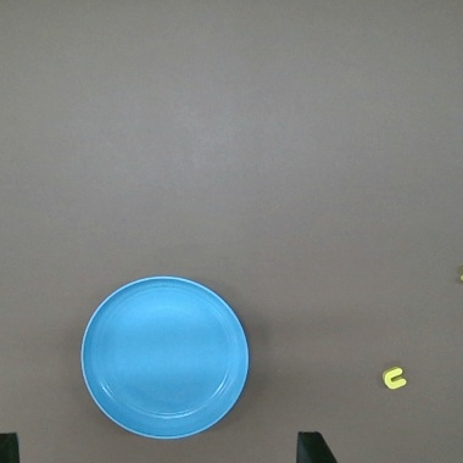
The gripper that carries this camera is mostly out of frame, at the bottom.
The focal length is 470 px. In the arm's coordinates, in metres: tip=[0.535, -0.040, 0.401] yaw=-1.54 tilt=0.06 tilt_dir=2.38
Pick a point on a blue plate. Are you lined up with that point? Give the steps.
Blue plate: pixel (165, 344)
Where the gripper would land: (194, 272)
Gap right in the picture ~ -0.037 m
Gap up in the picture ~ -0.087 m
Picture right, in the arm's axes = (cos(yaw), sin(yaw)) = (cos(-1.54), sin(-1.54)) = (0.031, -1.000)
Picture up, in the arm's axes = (-sin(yaw), cos(yaw)) = (1.000, 0.031)
Move = gap right * picture right + gap up * picture up = -0.037 * (0.031, -1.000) + (-0.087) * (1.000, 0.031) = (-0.088, 0.034) m
Target = tip + move = (0.535, -0.040) + (-0.088, 0.034) = (0.447, -0.006) m
Distance to move = sqrt((-0.088)**2 + 0.034**2) = 0.094 m
Lined up (within 0.02 m)? 0.094 >= 0.02, so no
